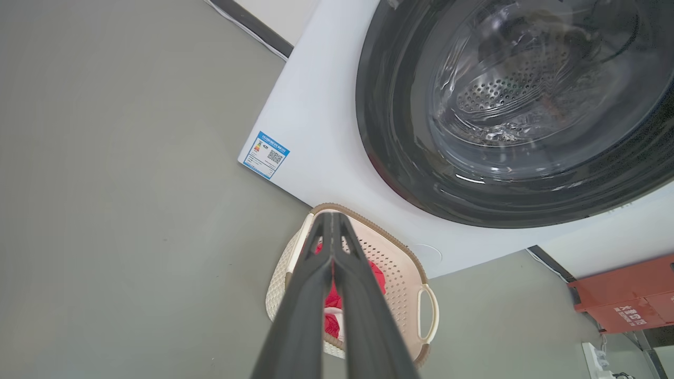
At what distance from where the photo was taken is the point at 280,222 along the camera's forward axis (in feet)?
1.846

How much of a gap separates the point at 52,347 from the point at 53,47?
0.561 metres

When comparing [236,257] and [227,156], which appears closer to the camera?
[236,257]

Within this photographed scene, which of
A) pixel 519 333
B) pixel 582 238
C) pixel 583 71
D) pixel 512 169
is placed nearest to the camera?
pixel 583 71

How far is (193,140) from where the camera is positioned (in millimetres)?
552

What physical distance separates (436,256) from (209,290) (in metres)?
0.497

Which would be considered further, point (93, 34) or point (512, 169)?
point (93, 34)

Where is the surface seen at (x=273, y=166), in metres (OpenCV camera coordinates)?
(-0.130, -0.035, 0.547)

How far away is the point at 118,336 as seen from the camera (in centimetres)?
33.6

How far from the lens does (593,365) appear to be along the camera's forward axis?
1.017 m

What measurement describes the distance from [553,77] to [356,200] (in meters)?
0.383

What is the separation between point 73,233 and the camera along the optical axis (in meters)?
0.366

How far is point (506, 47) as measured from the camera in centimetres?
33.9

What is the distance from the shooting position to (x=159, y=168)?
48.5 centimetres

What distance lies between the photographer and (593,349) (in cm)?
105.8

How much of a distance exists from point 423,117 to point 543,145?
0.213 metres

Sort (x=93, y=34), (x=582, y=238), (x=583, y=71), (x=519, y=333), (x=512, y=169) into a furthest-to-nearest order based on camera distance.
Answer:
(x=582, y=238) > (x=519, y=333) > (x=93, y=34) > (x=512, y=169) > (x=583, y=71)

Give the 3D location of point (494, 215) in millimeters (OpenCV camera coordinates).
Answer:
(291, 59, 457)

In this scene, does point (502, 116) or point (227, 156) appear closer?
point (502, 116)

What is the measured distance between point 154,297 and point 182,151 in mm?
282

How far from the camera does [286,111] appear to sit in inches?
17.69

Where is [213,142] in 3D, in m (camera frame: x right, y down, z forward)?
(-0.270, -0.089, 0.575)

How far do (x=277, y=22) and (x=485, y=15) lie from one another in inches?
31.33
